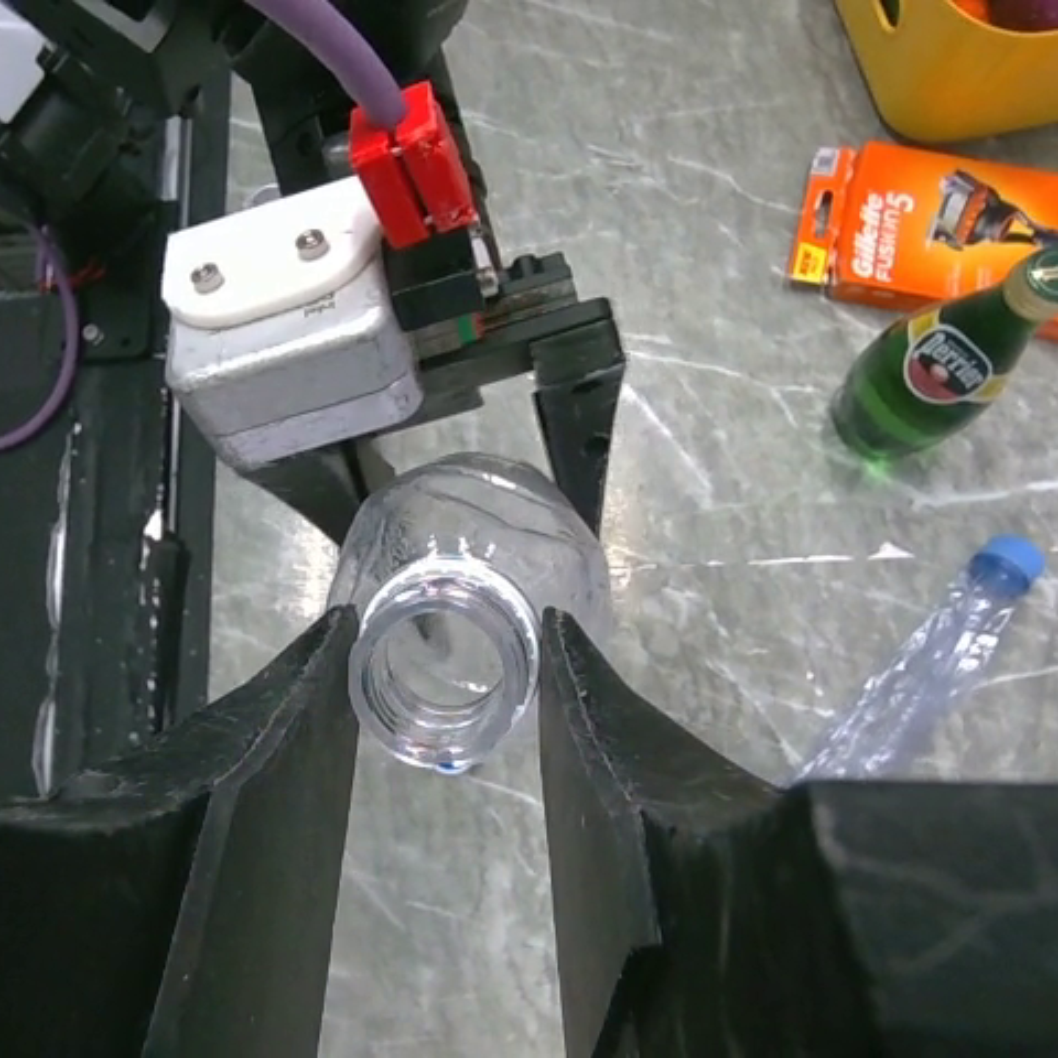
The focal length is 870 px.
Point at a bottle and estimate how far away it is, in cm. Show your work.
Pixel: (935, 369)
Edges: (938, 306), (989, 404)
Size in the image = √((989 - 938)² + (404 - 306)²) = 110 px
Real size ≈ 5.7 cm
Distance from the camera = focal length × real size / size in the image = 870 × 5.7 / 110 = 45.1 cm
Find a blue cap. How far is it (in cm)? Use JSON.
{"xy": [1008, 556], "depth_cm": 48.7}
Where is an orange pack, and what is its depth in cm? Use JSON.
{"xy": [907, 230], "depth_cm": 54.1}
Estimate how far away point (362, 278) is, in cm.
15.3
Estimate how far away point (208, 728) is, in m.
0.092
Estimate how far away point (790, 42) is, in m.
0.599
